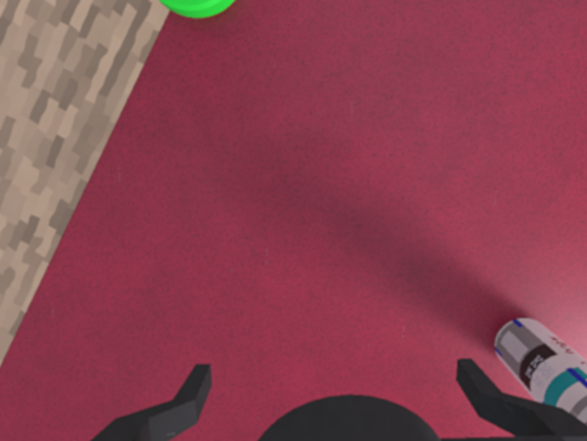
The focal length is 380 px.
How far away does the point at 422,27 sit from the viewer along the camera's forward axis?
0.32 m

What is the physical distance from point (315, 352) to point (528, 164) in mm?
270

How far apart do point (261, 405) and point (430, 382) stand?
176 mm

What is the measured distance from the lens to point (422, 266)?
35.8 centimetres

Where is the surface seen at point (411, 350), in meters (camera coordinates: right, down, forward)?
(0.119, 0.131, 0.375)

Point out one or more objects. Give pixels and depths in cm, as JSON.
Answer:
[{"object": "can", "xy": [580, 394], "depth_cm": 25.3}]

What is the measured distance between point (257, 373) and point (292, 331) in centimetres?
5.9

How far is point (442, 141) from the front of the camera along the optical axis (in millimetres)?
335

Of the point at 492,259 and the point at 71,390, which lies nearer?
the point at 492,259

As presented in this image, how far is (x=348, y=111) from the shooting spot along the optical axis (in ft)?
1.10

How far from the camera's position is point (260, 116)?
342 mm

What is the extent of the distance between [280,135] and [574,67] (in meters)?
0.26

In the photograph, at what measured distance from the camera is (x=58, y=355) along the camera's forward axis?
40.2cm

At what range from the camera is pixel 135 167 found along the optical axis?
35.9 cm

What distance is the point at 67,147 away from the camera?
4.093 ft

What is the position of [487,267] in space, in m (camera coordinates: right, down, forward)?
(0.187, 0.046, 0.353)
